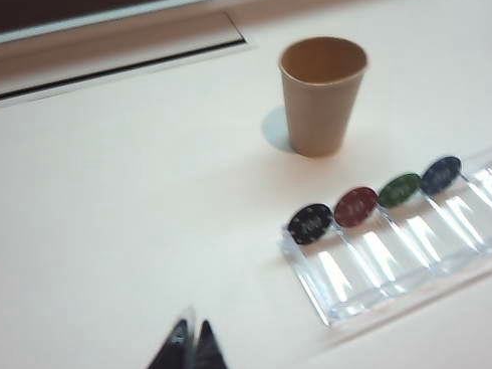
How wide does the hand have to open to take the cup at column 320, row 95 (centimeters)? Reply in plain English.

The breadth of the cup at column 320, row 95 is about 6.4 cm.

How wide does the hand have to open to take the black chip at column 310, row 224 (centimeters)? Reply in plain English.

The breadth of the black chip at column 310, row 224 is about 3.5 cm.

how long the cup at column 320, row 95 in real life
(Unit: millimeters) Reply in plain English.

Lengthwise, the cup at column 320, row 95 comes in at around 109 mm.

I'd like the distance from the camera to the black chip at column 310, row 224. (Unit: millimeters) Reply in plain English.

The camera sees the black chip at column 310, row 224 at a depth of 346 mm.

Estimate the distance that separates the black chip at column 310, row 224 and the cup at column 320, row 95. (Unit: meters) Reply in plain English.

The direct distance between the black chip at column 310, row 224 and the cup at column 320, row 95 works out to 0.104 m.

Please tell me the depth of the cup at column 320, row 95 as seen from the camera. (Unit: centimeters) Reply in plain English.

The camera sees the cup at column 320, row 95 at a depth of 36.6 cm.

